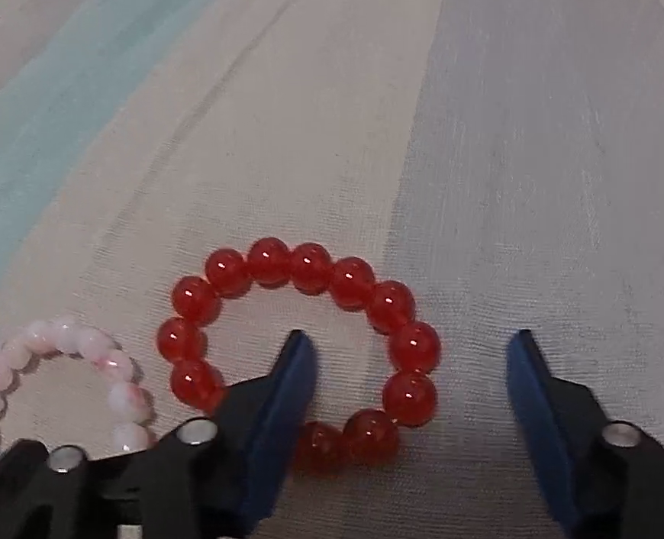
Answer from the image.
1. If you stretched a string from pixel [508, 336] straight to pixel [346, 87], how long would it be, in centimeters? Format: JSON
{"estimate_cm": 12.3}
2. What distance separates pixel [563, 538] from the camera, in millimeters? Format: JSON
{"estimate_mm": 91}
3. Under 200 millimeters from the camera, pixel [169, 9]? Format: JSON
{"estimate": false}
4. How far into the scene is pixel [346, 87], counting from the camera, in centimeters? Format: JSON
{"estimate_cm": 18.7}
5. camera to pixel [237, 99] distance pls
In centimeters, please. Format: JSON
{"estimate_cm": 19.3}
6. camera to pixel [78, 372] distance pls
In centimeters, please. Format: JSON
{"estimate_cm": 13.2}
